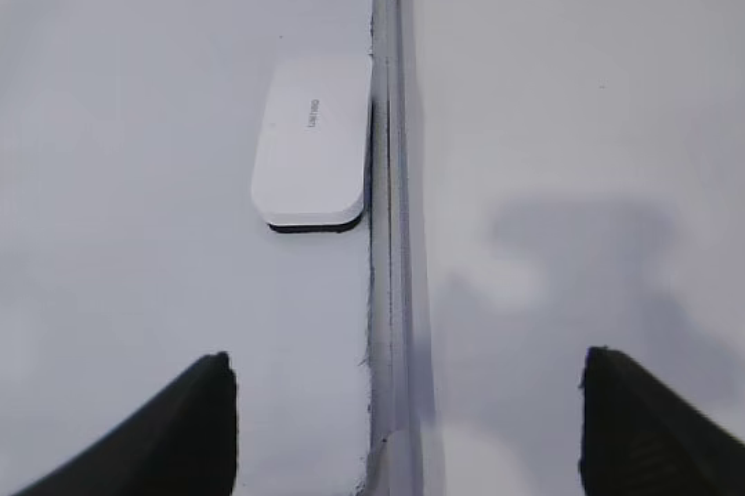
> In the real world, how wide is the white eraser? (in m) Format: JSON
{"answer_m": 0.061}
